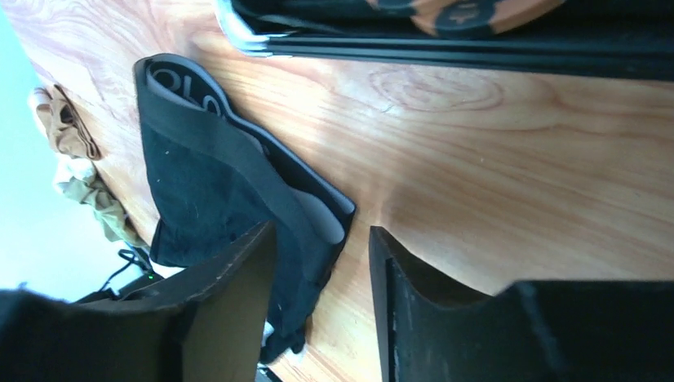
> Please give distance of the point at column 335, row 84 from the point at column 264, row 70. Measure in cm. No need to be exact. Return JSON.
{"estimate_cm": 4}
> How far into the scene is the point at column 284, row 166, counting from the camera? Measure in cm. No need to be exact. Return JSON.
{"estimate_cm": 18}
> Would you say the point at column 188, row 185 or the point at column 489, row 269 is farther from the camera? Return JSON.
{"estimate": "point at column 188, row 185"}
